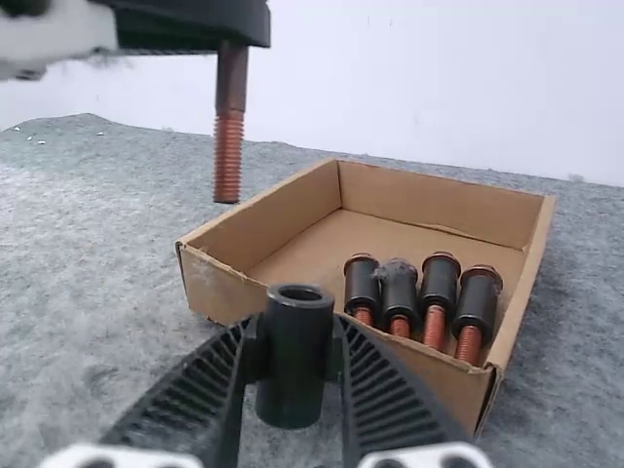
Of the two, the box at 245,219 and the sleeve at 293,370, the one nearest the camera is the sleeve.
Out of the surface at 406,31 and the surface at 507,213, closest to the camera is the surface at 507,213.
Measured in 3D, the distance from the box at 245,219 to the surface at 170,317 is 0.06 metres.
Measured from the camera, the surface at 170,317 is 0.22 metres away.
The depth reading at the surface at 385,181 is 0.30 metres.
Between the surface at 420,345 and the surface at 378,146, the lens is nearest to the surface at 420,345.
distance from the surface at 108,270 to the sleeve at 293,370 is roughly 0.20 metres
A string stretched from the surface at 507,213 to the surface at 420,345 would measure 0.15 metres.
